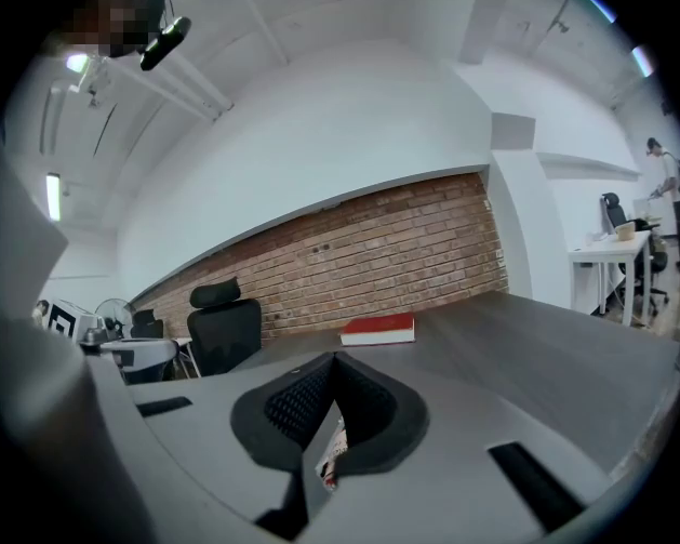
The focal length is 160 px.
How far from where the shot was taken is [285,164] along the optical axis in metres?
0.878

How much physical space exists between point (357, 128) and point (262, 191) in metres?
0.704

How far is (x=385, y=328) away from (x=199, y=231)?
1.484 meters

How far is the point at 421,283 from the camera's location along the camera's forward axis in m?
0.881

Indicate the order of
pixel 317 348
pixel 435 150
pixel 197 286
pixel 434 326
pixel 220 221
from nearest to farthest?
pixel 434 326, pixel 317 348, pixel 435 150, pixel 220 221, pixel 197 286

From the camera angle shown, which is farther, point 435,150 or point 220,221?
point 220,221

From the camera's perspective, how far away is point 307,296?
102.5 cm

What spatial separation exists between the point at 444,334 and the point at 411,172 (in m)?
0.777

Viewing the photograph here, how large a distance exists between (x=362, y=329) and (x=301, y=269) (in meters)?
0.589

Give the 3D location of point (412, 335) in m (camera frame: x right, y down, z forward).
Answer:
(0.241, 0.212, 0.497)

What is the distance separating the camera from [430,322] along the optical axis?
1.950 feet

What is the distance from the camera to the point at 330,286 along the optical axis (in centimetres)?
99.2

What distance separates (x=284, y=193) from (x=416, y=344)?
0.998m

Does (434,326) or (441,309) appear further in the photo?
(441,309)

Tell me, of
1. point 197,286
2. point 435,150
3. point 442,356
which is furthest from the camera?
point 197,286

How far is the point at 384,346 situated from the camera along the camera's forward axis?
528mm

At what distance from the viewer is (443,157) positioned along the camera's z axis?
0.694m

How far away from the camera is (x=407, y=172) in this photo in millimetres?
744

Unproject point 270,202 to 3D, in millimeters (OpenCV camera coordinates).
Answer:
(-421, -424, 907)

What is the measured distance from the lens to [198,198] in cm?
104.9

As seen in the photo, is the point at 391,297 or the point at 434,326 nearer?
the point at 434,326

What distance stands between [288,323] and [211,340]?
1.703 feet

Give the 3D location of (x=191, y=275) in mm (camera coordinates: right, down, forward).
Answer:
(-1465, 32, 1281)
